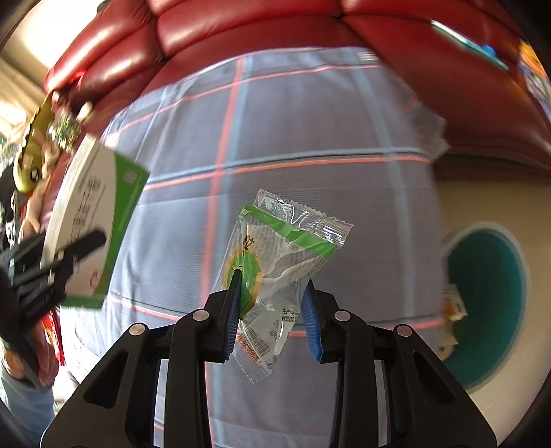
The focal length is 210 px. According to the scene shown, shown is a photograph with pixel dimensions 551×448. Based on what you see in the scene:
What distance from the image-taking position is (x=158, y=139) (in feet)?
0.90

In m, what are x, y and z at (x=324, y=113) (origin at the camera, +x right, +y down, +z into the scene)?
(0.062, -0.123, 0.206)

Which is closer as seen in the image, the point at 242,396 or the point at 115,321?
the point at 242,396

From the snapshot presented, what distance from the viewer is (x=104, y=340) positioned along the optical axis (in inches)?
7.75

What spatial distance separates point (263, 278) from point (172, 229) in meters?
0.15

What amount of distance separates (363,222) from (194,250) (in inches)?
6.21

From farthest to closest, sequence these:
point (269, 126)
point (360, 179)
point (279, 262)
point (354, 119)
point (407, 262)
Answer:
point (269, 126) → point (354, 119) → point (360, 179) → point (407, 262) → point (279, 262)

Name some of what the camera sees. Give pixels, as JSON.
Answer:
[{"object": "clear green-printed wrapper", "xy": [275, 269]}]

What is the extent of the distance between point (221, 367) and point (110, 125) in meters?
0.53

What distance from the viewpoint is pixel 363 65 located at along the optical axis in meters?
0.21

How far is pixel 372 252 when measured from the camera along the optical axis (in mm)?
154

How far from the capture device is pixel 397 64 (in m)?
0.29

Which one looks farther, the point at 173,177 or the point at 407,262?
the point at 173,177

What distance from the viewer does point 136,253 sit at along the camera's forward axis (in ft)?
0.72

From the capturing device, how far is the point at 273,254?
110mm

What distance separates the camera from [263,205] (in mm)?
132

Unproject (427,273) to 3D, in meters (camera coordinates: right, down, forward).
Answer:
(0.130, 0.041, 0.134)

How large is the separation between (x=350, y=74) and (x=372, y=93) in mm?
48
